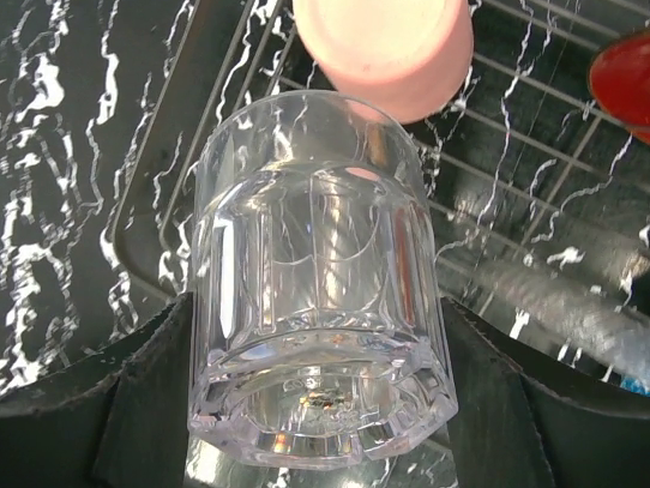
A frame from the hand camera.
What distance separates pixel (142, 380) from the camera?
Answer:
8.5cm
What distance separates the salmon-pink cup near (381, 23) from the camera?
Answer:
16.3cm
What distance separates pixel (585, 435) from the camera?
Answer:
5.5cm
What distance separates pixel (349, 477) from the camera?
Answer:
38.1cm
